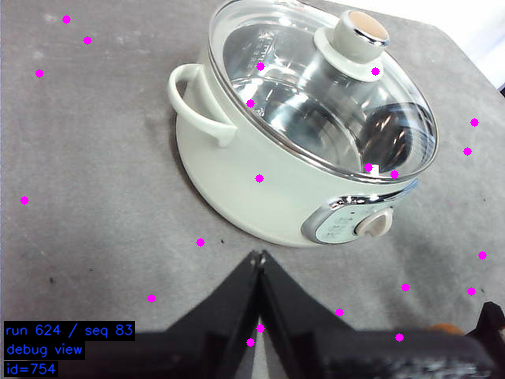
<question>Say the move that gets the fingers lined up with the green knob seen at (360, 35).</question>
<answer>Right by 3.2 inches; up by 3.4 inches.</answer>
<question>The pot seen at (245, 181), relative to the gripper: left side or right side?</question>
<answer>Left.</answer>
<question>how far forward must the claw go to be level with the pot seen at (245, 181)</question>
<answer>6.7 inches.</answer>
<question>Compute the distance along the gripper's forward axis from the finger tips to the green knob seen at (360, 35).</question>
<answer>7.7 inches.</answer>
